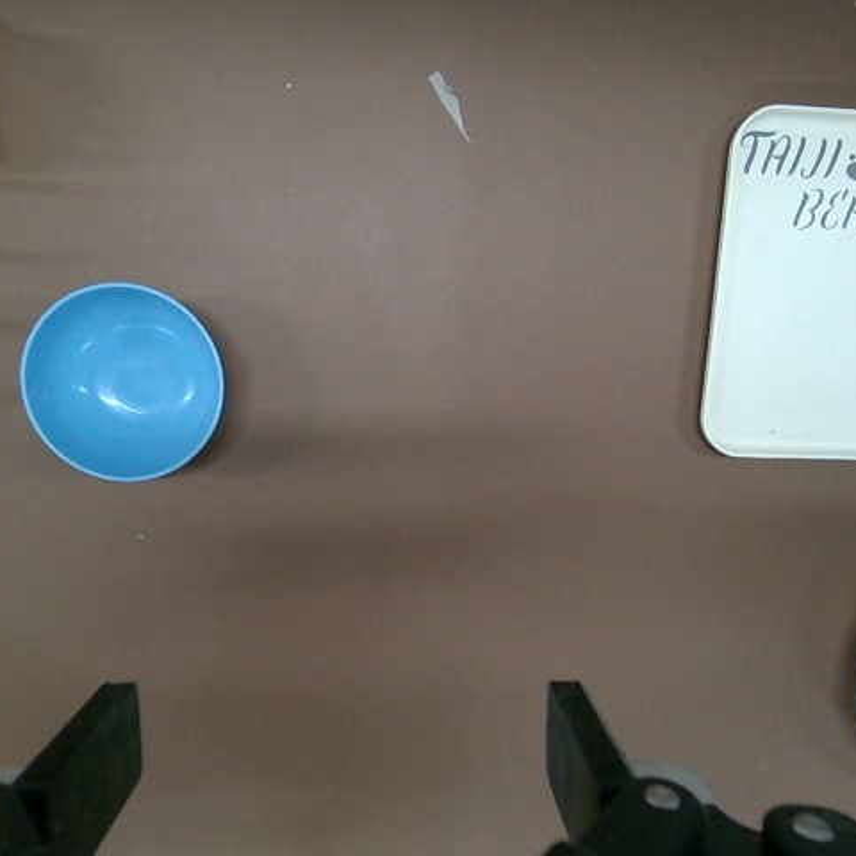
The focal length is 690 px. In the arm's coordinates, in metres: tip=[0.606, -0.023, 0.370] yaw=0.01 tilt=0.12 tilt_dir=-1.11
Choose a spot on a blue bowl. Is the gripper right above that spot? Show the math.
Blue bowl: at (120, 373)
Spot straight below the gripper: (349, 421)
Gap right in the picture: about -0.167 m
Gap up in the picture: about 0.043 m
Picture right, in the arm's axes = (cos(yaw), sin(yaw)) = (cos(0.01), sin(0.01)) = (1.000, 0.010)
Picture up, in the arm's axes = (-sin(yaw), cos(yaw)) = (-0.010, 1.000)
Move = gap right * picture right + gap up * picture up = -0.167 * (1.000, 0.010) + 0.043 * (-0.010, 1.000) = (-0.167, 0.041) m
Goal = tip + move = (0.606, -0.023) + (-0.167, 0.041) = (0.439, 0.018) m
Length of the move = sqrt((-0.167)^2 + 0.041^2) = 0.172 m
Lined up (within 0.02 m)? 0.172 >= 0.02, so no
